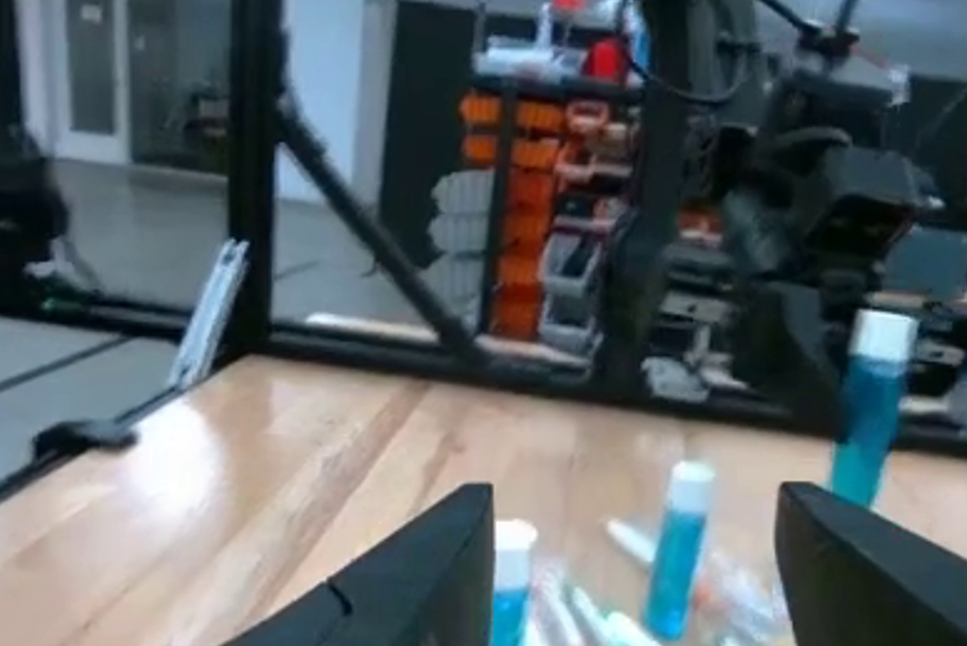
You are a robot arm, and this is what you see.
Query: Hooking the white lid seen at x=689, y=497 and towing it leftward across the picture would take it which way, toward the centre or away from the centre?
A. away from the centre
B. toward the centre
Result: B
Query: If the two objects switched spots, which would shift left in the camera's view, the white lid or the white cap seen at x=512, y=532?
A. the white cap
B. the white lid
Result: B
